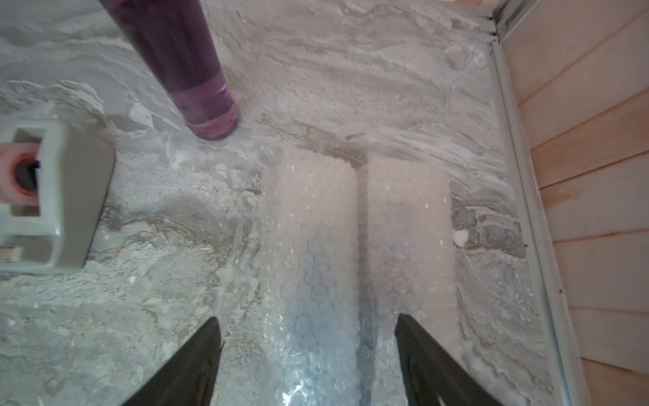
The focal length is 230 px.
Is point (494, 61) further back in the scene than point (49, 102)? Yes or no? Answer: Yes
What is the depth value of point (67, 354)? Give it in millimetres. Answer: 185
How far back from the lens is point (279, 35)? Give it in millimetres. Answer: 300
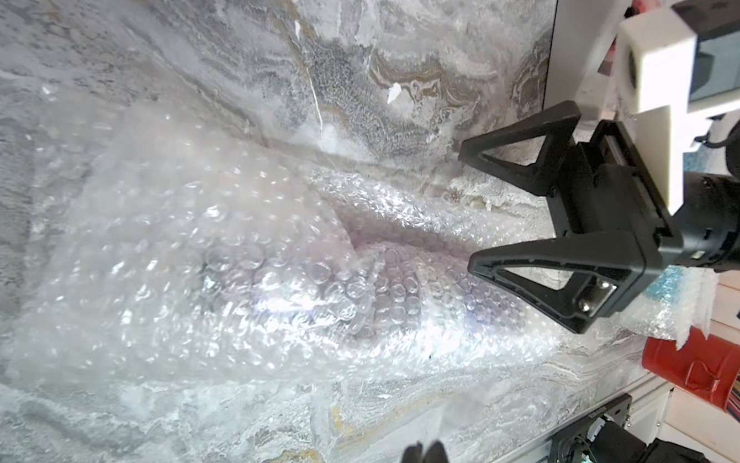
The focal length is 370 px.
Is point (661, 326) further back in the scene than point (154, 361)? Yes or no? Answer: Yes
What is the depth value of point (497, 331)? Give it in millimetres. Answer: 230
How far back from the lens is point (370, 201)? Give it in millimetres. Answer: 240
